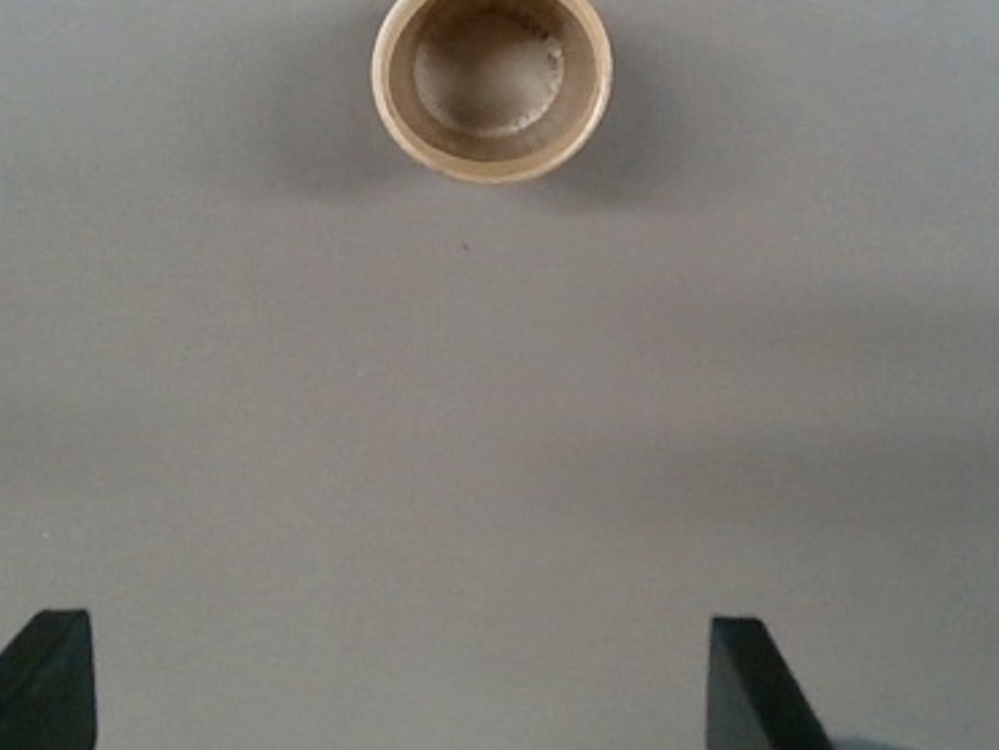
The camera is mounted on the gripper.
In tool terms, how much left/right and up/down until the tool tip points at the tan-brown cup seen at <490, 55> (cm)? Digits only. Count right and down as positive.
[1.8, -11.6]
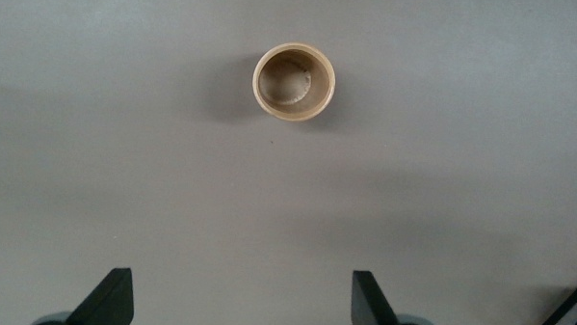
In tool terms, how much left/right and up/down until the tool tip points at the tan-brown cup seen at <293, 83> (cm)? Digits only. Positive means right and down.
[4.3, -10.0]
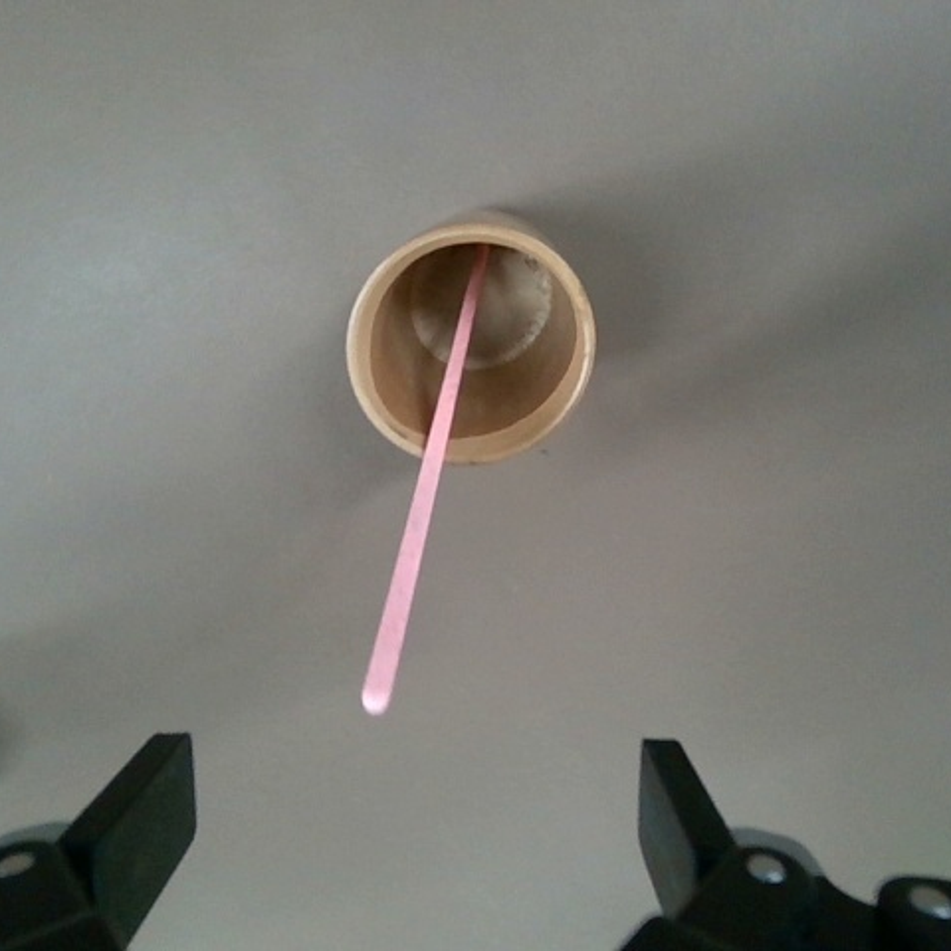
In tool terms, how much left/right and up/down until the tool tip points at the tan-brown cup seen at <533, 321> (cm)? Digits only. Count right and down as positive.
[4.1, -11.0]
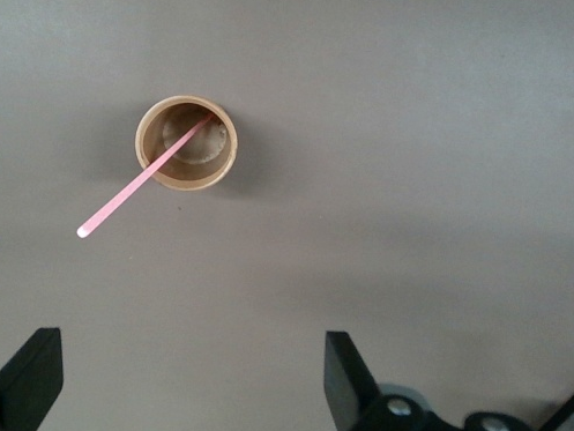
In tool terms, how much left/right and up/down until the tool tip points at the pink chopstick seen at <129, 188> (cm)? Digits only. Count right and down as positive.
[-5.7, -3.4]
